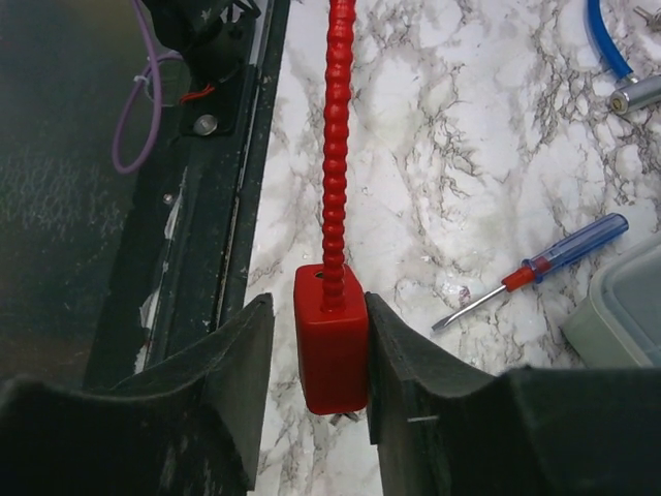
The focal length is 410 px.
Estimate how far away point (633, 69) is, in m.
0.42
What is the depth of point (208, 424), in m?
0.07
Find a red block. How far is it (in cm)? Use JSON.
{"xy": [332, 336], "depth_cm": 10.0}
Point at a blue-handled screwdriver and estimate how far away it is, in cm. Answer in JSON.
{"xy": [604, 229], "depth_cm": 34.5}
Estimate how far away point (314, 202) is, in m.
0.43
